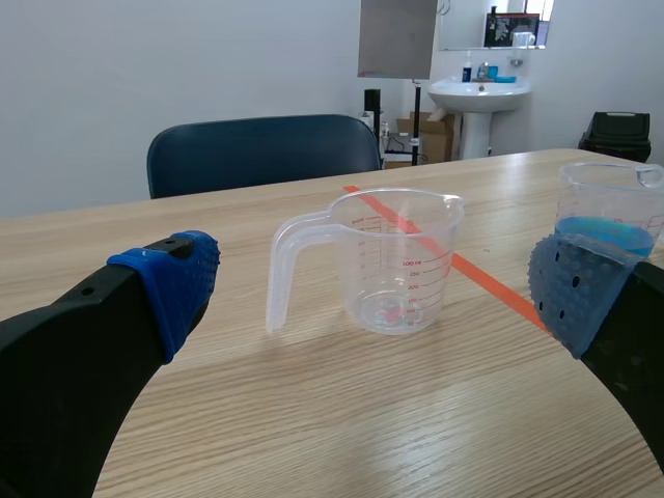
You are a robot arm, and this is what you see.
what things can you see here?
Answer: two clear measuring cups, blue liquid, a wooden table, red tape, a dark blue chair, a sink, a black case, gripper fingers
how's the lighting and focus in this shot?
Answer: it's fairly evenly lit and mostly clear, with the background a bit soft.
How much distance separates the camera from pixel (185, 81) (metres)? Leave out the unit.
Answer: 1.245
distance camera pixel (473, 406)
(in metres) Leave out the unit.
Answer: 0.237
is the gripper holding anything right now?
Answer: no, the jaws are open and nothing is gripped between them.
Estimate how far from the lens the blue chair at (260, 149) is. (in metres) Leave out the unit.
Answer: 0.757
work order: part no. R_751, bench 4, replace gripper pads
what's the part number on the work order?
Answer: R_751
